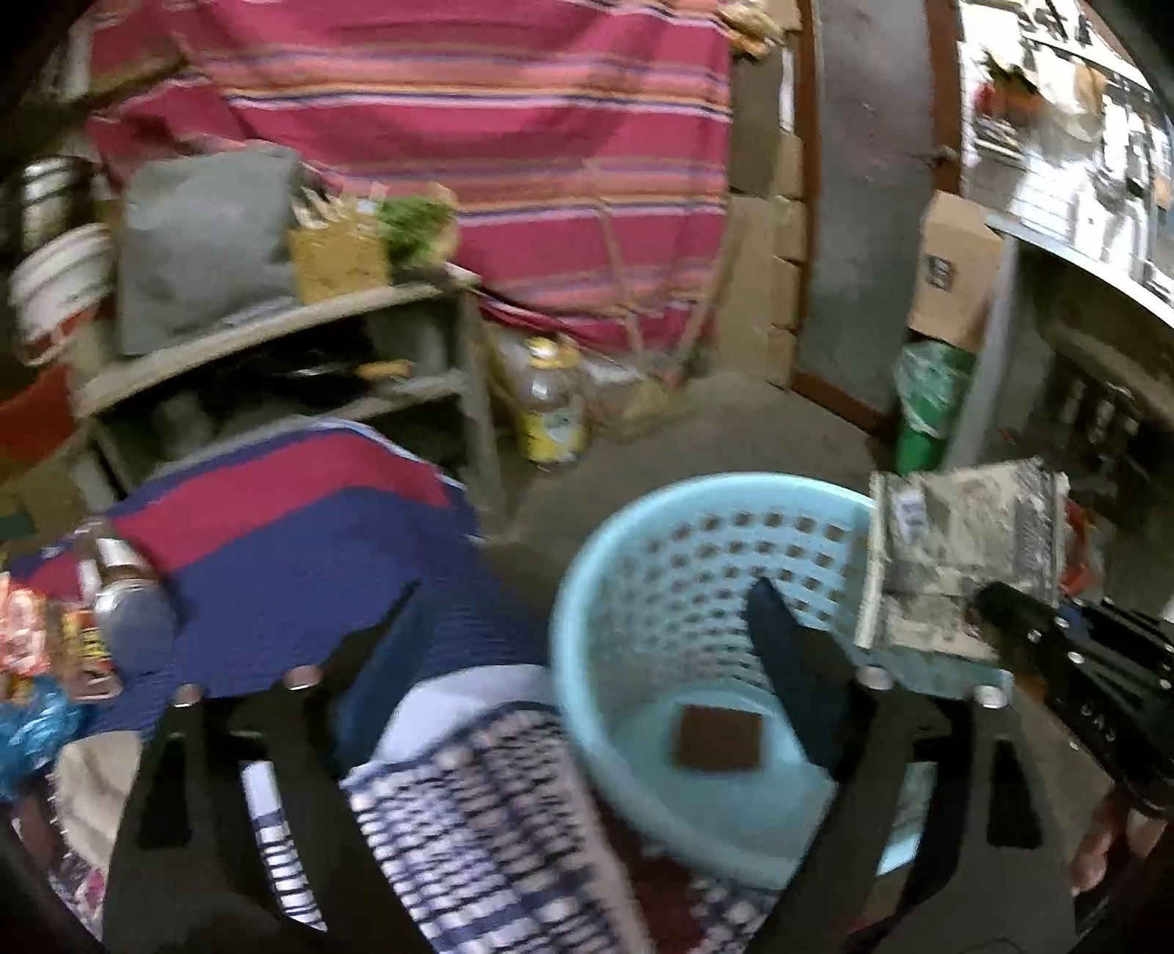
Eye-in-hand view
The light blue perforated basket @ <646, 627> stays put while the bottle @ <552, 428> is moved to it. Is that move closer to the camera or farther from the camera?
Closer
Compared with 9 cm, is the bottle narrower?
Nope
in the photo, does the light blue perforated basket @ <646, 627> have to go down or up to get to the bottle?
Up
